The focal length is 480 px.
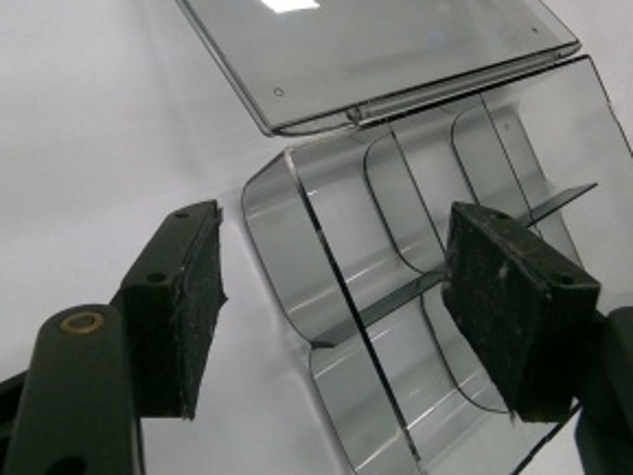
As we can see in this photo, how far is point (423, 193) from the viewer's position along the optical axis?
22.1 centimetres

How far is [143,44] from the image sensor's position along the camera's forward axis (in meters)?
0.17

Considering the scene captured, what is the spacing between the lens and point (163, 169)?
0.16 metres

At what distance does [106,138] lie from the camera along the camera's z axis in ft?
0.51

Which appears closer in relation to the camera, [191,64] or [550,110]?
[191,64]

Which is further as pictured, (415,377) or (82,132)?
(415,377)

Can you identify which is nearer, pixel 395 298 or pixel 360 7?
pixel 395 298

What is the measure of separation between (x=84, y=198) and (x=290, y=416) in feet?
0.34

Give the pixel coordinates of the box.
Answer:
(436, 298)

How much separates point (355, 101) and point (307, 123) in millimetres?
23

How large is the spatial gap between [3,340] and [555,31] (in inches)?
10.35

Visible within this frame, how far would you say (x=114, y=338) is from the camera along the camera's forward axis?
62 millimetres

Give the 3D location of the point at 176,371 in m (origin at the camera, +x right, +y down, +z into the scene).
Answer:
(-0.021, 0.020, 0.071)

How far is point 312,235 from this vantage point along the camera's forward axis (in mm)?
138

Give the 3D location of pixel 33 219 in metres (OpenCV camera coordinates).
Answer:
(-0.086, -0.005, 0.140)

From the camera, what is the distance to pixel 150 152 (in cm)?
16.2

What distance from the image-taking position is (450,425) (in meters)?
0.20

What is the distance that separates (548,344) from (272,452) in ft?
0.38
